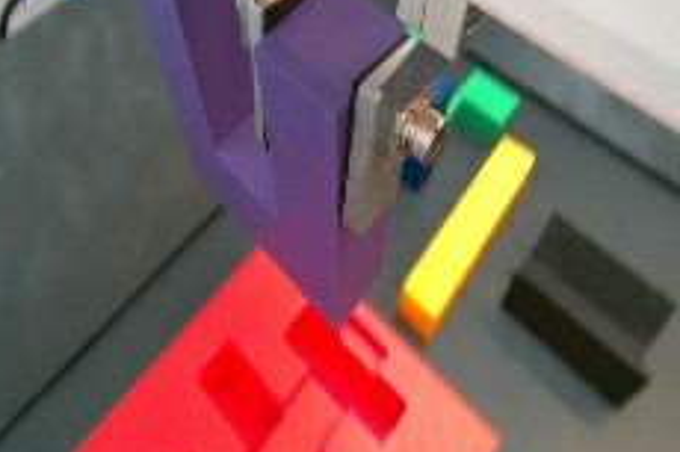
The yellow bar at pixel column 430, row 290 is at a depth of 42.2 centimetres.
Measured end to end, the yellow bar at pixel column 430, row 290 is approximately 20.1 centimetres.
